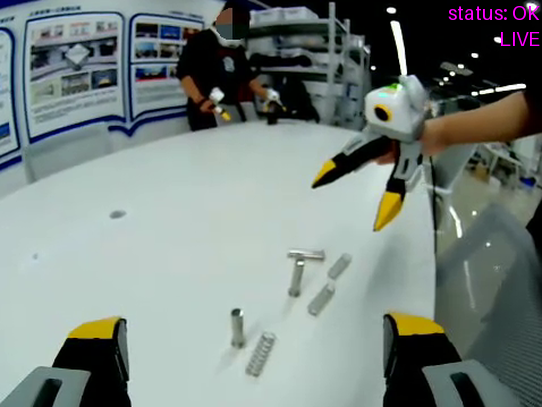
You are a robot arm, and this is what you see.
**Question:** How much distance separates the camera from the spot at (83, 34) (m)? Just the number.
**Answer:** 1.163

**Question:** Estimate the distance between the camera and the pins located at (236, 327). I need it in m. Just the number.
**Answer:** 0.210

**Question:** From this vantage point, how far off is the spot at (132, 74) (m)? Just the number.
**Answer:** 1.766

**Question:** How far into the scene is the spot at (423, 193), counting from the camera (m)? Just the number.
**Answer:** 0.665

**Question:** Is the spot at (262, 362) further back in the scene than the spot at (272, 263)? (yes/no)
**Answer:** no

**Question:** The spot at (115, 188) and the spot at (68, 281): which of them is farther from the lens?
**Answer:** spot at (115, 188)

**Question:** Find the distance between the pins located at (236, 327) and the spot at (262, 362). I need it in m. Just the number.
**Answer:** 0.051

